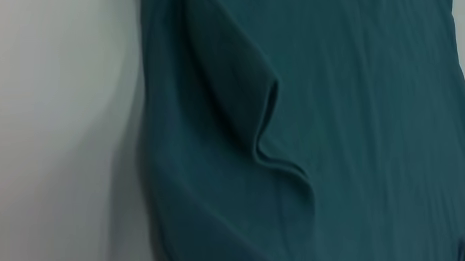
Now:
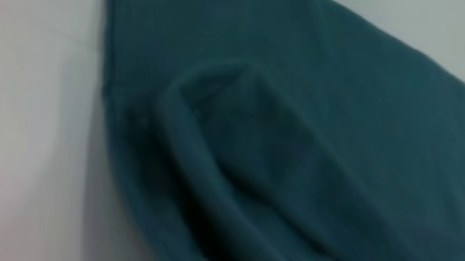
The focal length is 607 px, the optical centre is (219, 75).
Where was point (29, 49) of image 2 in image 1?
out of view
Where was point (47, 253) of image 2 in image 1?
out of view
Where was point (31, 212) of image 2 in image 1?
out of view
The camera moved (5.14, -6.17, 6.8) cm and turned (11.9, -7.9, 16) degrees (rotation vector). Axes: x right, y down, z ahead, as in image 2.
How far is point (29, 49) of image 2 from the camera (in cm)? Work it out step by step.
In image 1: out of view, so can't triangulate
Depth by eye ≈ 29.1 cm
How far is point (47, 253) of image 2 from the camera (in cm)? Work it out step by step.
In image 1: out of view, so can't triangulate
Depth by eye ≈ 23.0 cm
